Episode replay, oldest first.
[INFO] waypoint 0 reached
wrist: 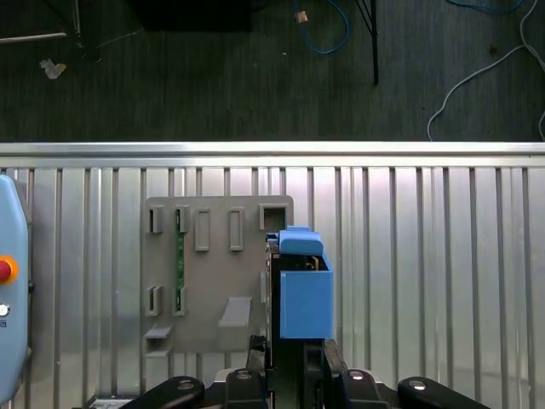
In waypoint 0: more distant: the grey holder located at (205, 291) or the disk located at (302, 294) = the grey holder
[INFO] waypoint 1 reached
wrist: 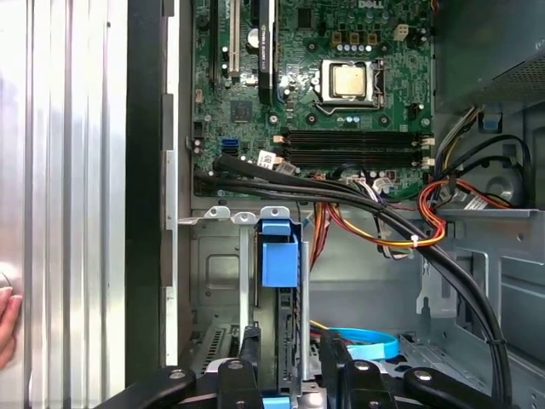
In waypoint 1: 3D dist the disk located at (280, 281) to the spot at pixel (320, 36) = 26 cm
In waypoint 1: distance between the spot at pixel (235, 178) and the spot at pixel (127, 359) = 16 cm
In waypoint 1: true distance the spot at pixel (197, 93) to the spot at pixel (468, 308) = 36 cm
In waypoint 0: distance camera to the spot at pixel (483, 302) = 48 cm
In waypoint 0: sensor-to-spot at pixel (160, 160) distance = 48 cm
